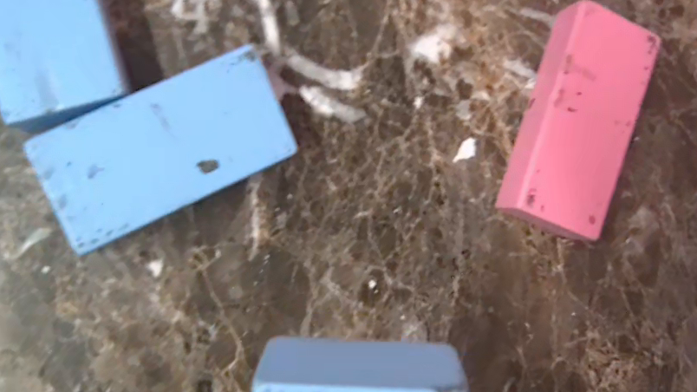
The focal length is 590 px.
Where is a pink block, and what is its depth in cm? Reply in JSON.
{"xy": [604, 52], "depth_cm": 16.9}
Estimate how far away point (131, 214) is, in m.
0.144
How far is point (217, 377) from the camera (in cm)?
16.4
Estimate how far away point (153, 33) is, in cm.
15.6
